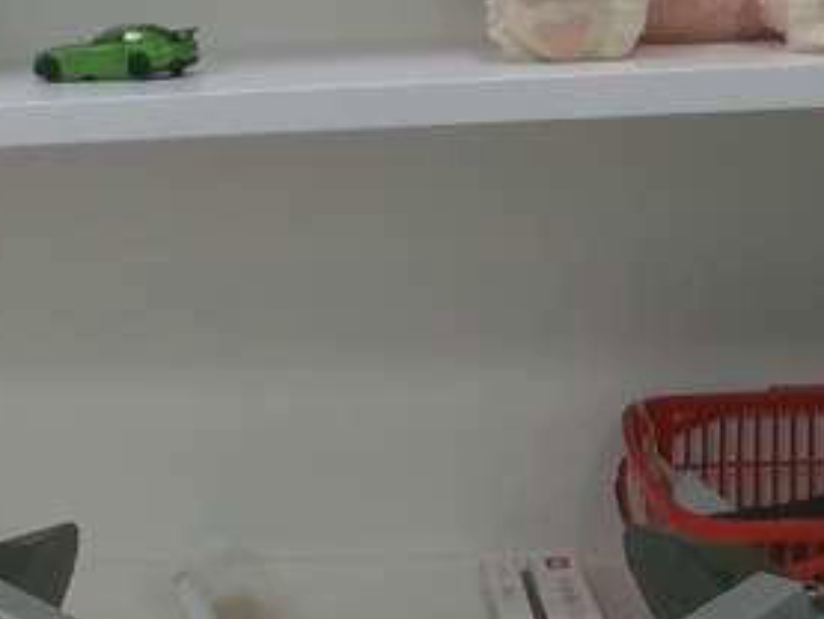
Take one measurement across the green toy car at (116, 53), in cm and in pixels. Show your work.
Actual span ≈ 8.2 cm
Edges: (33, 57), (197, 50)
Apparent span = √((197 - 33)² + (57 - 50)²) = 164 px
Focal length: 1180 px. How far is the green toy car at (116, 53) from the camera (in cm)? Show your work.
Depth = focal length · actual span / apparent span = 1180 · 8.2 / 164 = 59.0 cm
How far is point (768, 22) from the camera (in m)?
0.518
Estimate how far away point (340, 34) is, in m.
0.703
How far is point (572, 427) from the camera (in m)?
0.759
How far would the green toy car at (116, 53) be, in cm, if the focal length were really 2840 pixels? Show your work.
Depth = focal length · actual span / apparent span = 2840 · 8.2 / 164 = 142.0 cm
